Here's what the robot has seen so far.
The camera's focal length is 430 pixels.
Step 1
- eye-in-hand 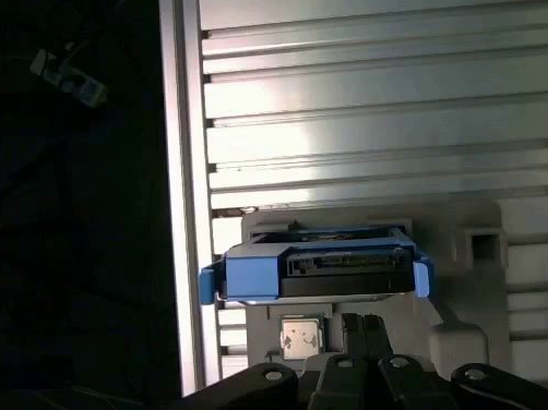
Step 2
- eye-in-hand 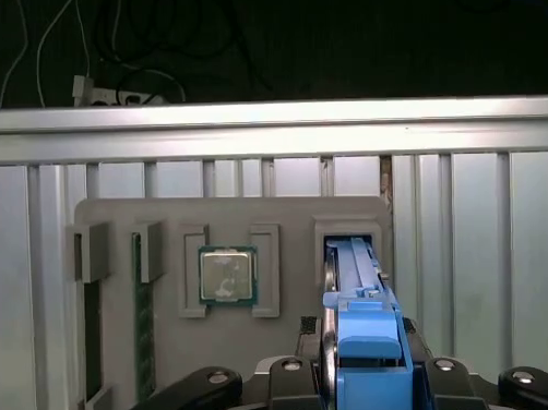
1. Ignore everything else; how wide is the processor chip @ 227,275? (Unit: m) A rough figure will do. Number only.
0.04
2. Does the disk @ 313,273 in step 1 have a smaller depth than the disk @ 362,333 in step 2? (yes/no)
No.
